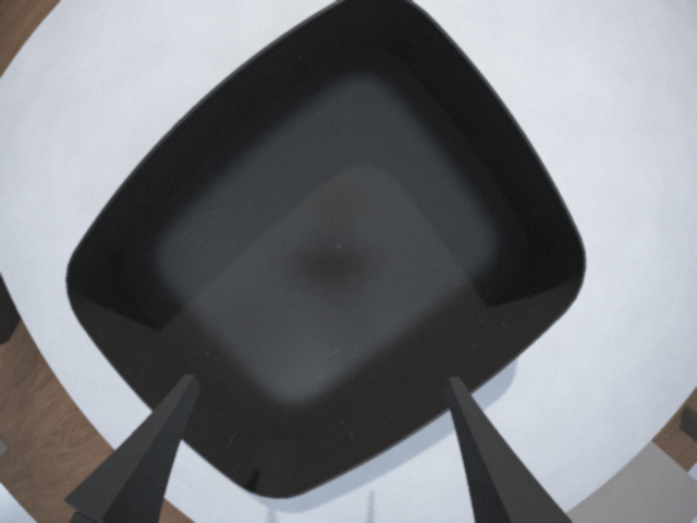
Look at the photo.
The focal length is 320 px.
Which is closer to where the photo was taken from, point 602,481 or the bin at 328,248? It looks like the bin at 328,248 is nearer.
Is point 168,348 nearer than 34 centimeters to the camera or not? yes
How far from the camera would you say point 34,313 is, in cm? Roughly 20.1 centimeters.
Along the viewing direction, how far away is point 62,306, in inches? Point 62,306 sits about 7.9 inches away.
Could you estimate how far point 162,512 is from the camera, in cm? About 118.6 centimeters from the camera.
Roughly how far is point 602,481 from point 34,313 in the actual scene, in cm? Close to 72.0 centimeters.
